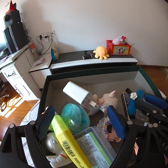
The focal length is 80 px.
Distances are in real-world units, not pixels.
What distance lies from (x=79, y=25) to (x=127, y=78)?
3.277 feet

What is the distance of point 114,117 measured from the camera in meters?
0.082

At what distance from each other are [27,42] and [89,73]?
1.147 metres

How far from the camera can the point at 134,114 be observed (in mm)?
142

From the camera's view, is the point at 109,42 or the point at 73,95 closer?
the point at 73,95

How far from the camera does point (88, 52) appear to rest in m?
1.044

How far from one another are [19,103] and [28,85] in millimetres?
530

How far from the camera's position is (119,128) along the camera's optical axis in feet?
0.218

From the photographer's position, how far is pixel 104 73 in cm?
20.5

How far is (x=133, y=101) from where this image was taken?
0.147 metres

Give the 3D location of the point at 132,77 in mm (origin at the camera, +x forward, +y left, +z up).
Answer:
(230, -164, 20)

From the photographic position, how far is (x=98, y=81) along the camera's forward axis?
22.4 centimetres

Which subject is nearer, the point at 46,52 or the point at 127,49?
the point at 127,49

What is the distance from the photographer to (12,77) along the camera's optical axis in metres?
0.659

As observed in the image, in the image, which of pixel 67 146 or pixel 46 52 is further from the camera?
pixel 46 52

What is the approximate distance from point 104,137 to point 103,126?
3.0 centimetres

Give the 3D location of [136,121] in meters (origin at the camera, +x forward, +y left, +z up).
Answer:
(0.138, -0.121, -0.086)
